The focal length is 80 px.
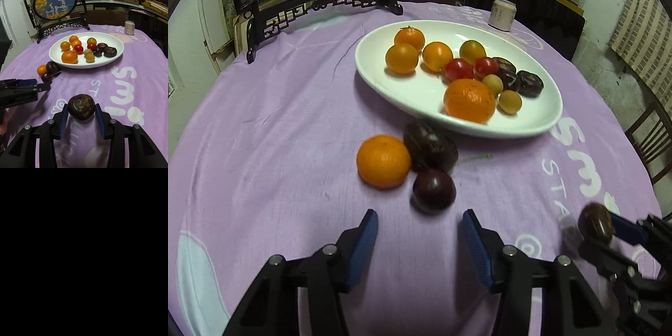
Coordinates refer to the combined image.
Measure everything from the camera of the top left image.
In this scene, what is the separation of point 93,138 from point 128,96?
4.22 inches

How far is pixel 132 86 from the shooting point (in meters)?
0.165

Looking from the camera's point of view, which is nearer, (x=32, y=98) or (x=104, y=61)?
(x=32, y=98)

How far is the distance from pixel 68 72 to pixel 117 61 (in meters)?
0.146

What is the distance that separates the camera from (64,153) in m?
0.099

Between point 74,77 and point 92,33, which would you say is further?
point 92,33

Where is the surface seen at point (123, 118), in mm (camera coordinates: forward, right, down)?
(126, 71, 61)

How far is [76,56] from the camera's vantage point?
0.211 m

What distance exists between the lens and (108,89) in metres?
0.171

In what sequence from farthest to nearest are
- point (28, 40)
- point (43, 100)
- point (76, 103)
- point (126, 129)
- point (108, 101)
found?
point (28, 40)
point (43, 100)
point (108, 101)
point (76, 103)
point (126, 129)

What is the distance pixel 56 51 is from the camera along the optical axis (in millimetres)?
278

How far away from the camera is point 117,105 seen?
14.5 cm

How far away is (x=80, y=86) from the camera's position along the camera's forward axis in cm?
18.6

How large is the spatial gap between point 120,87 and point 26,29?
64.27 inches

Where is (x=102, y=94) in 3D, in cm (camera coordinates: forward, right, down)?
(16.4, 3.8, 2.2)

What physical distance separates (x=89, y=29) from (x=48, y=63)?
1.435 feet

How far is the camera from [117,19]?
2.628 ft
